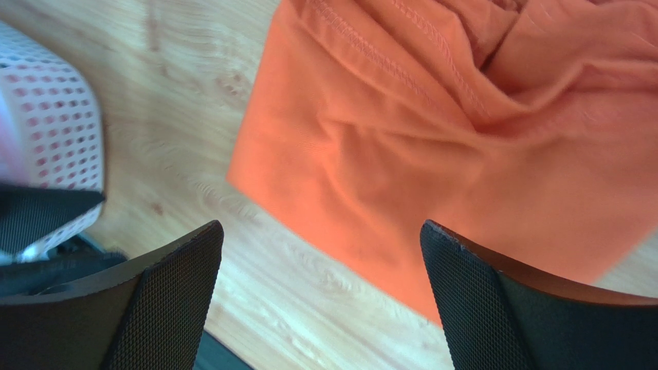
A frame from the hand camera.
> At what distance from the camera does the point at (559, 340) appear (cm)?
6.2
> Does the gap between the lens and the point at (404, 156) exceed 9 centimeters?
yes
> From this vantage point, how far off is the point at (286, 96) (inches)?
8.3
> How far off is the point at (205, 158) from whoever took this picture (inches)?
11.3
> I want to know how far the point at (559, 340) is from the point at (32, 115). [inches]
14.0
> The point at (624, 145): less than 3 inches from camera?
no
